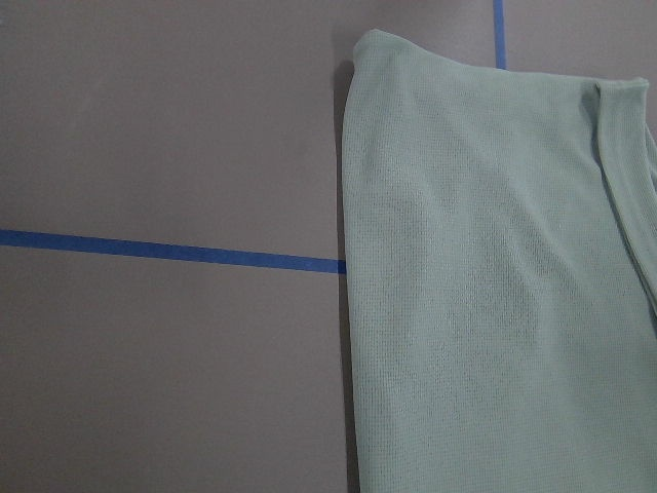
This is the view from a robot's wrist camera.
Looking through the camera, the spot at pixel column 132, row 263 is about 12 in away.
Looking through the camera, the spot at pixel column 369, row 180 is about 14 in away.
Looking through the camera, the spot at pixel column 537, row 308 is about 15 in away.
Looking through the camera, the spot at pixel column 6, row 254 is about 12 in away.
Looking through the camera, the spot at pixel column 525, row 67 is about 17 in away.
Looking through the camera, the spot at pixel column 509, row 46 is about 17 in away.
